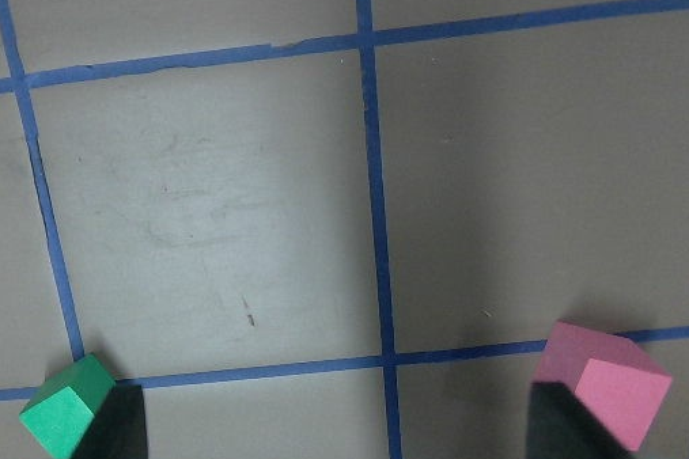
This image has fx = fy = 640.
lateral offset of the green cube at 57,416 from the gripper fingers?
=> 182 millimeters left
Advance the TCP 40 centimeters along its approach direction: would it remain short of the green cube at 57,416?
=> no
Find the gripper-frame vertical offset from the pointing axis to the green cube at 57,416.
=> 145 millimeters down
